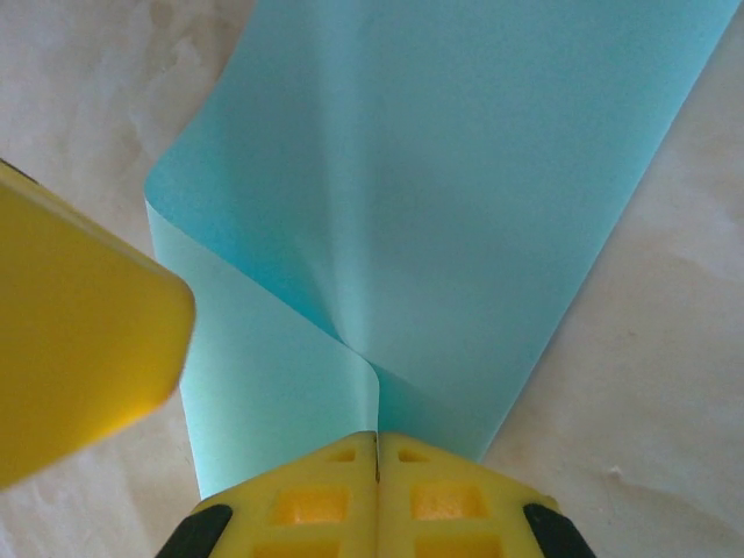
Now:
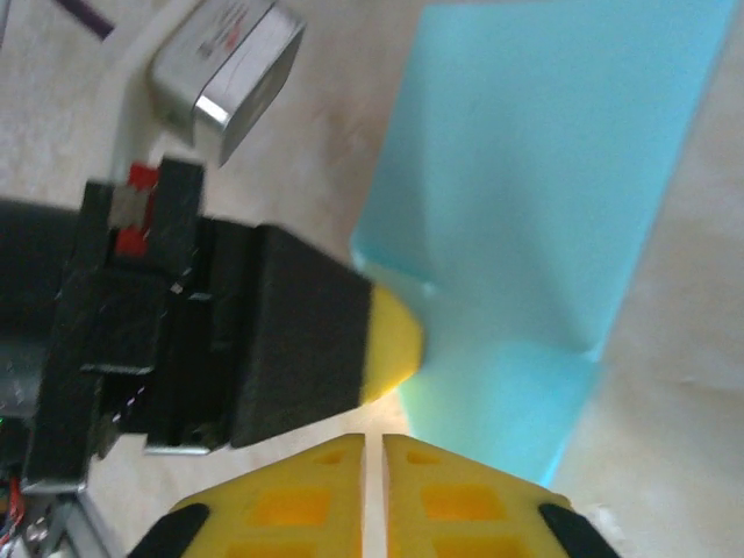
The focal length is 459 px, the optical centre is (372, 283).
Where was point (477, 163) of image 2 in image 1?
[353, 105]
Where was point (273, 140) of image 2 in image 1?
[69, 31]
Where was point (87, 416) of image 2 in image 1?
moved
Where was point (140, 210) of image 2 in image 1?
moved
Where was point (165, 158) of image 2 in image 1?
moved
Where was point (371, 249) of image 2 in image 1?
[190, 216]
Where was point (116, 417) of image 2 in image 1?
moved
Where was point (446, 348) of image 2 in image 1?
[281, 378]
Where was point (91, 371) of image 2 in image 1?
moved
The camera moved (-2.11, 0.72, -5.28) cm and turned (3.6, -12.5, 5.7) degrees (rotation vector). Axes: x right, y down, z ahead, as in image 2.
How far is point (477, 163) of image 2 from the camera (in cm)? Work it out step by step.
Match in image 1: (353, 105)
Lens distortion: small
Without the rotation = (353, 105) rotated by (-3.6, 12.5, -5.7) degrees = (437, 134)
Shift in x = 437 − 477 = -40 px
Pixels from centre = 437 − 372 = 65 px
Depth = (focal length × move right − pixels from centre × move ahead) ÷ shift = (459 × (-2.11) − 65 × (-5.28)) ÷ (-40) = (-968.49 − (-343.2)) ÷ (-40) = -625.29 ÷ (-40) = 15.6 cm
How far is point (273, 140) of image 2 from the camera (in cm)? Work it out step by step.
Match in image 1: (69, 31)
Lens distortion: small
Without the rotation = (69, 31) rotated by (-3.6, 12.5, -5.7) degrees = (184, 114)
Shift in x = 184 − 273 = -89 px
Pixels from centre = 184 − 372 = -188 px
Depth = (focal length × move right − pixels from centre × move ahead) ÷ shift = (459 × (-2.11) − (-188) × (-5.28)) ÷ (-89) = (-968.49 − 992.64) ÷ (-89) = -1961.13 ÷ (-89) = 22.0 cm
